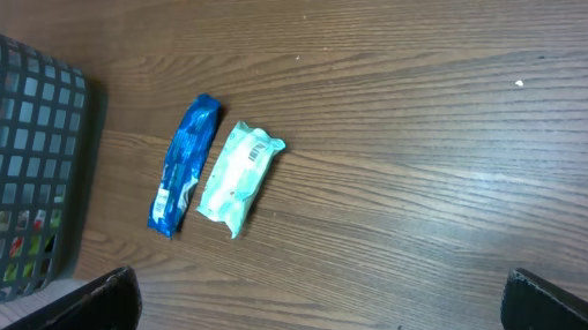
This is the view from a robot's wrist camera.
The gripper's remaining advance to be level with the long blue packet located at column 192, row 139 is 37.4 centimetres.
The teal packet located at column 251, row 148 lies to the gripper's left.
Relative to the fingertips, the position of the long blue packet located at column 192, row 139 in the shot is higher.
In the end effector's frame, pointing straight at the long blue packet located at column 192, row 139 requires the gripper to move down.
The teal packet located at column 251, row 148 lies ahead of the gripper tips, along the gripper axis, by 32.9 centimetres.
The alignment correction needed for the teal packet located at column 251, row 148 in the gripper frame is 8.1 centimetres to the left and 10.9 centimetres down.
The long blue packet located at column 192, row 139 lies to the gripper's left.
